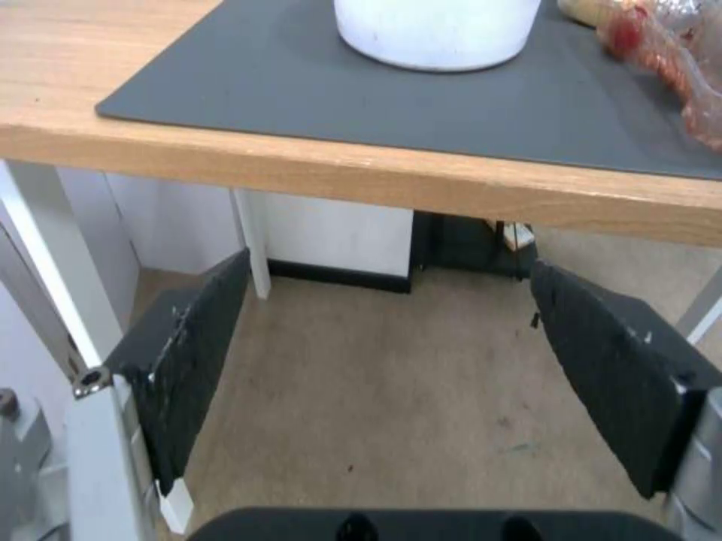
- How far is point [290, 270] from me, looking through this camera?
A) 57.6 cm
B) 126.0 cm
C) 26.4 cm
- B) 126.0 cm
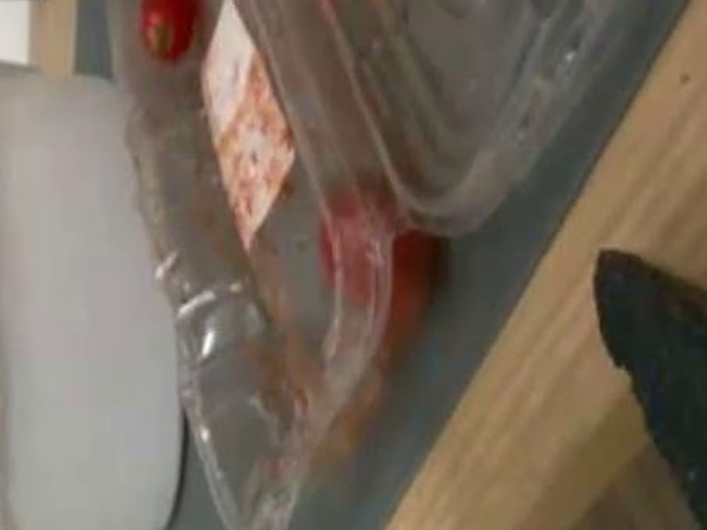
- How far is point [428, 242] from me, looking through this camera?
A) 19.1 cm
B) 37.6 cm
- A) 19.1 cm
